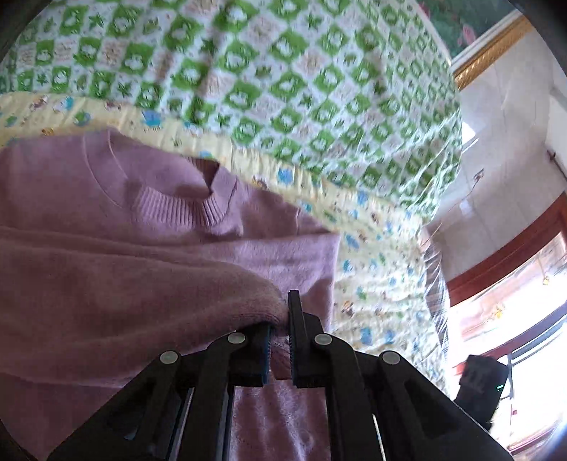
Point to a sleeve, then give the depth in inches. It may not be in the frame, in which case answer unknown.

x=249, y=303, 3.9 inches

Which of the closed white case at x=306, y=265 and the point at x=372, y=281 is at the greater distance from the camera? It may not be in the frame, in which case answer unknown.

unknown

